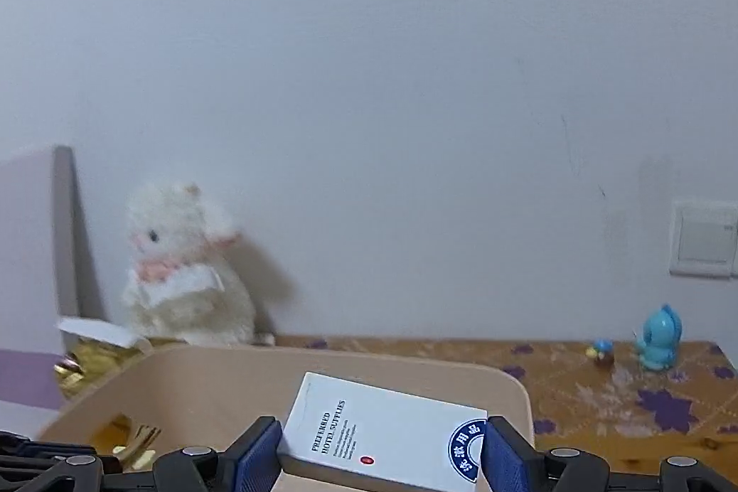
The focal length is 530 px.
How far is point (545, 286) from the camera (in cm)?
61.2
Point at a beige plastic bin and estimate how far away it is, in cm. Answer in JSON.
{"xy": [202, 396], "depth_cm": 41.3}
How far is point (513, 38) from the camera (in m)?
0.512
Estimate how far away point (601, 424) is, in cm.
46.4
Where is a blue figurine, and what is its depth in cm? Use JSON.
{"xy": [660, 338], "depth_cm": 52.6}
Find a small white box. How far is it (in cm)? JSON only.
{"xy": [352, 434], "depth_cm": 14.1}
